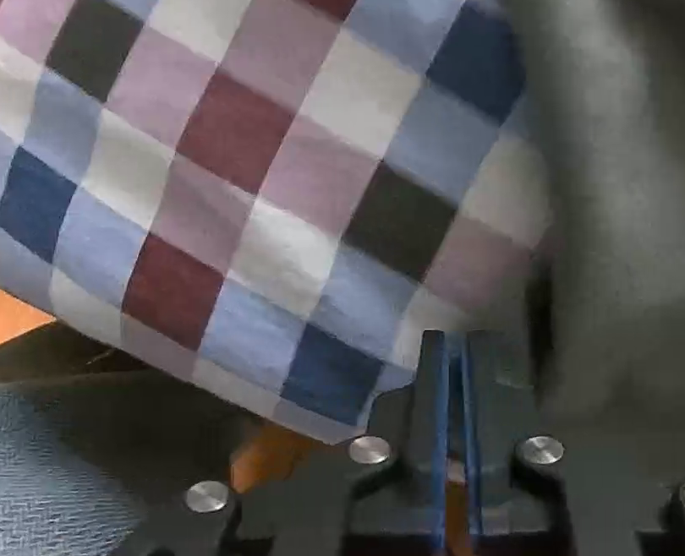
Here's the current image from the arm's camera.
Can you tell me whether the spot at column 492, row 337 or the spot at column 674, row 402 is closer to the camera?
The closer one is the spot at column 492, row 337.
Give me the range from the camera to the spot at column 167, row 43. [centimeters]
Approximately 12.4 cm.
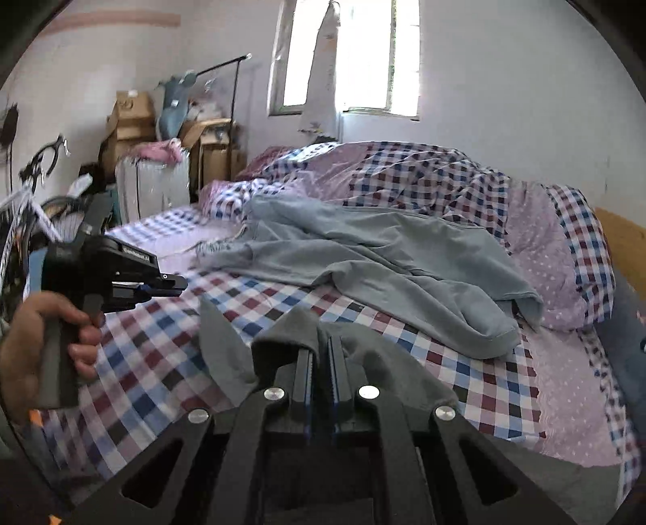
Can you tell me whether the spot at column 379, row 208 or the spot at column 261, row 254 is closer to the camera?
The closer one is the spot at column 261, row 254.
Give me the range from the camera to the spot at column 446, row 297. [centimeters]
Approximately 41.7 cm.
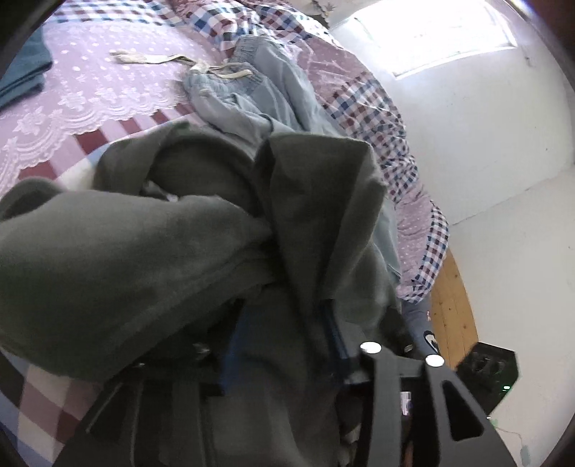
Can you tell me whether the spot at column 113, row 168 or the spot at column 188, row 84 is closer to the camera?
The closer one is the spot at column 113, row 168.
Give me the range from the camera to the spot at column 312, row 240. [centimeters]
Approximately 11.1 cm.
